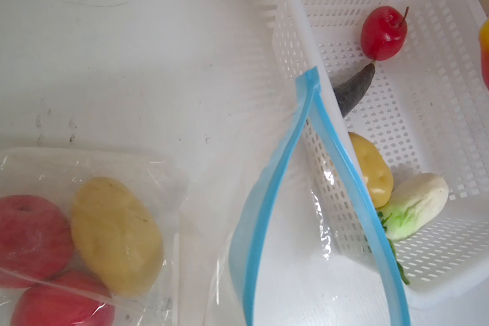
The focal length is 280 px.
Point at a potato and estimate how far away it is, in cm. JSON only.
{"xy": [117, 236], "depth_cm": 21.0}
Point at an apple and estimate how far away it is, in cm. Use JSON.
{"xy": [20, 248], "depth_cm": 19.2}
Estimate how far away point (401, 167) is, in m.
0.386
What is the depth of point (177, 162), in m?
0.286
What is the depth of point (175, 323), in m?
0.254
